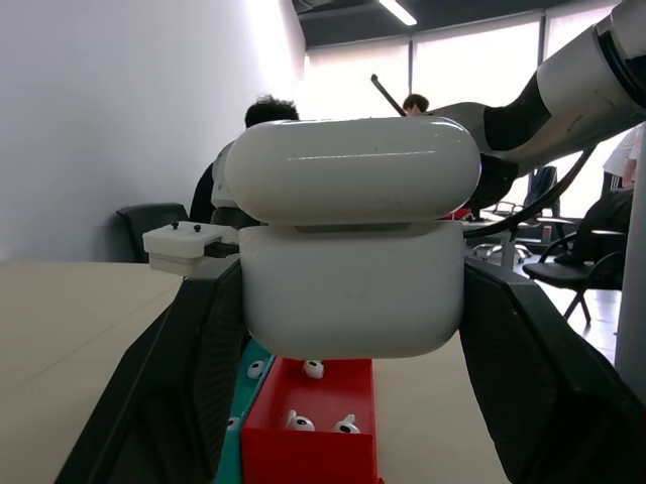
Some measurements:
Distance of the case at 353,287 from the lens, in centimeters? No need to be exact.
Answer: 8 cm
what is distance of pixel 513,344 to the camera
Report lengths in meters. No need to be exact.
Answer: 0.07 m
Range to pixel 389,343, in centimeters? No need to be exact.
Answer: 8 cm
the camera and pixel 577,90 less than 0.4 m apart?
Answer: Yes
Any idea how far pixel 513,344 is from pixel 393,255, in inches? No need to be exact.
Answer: 1 in
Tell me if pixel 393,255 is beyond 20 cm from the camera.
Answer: No
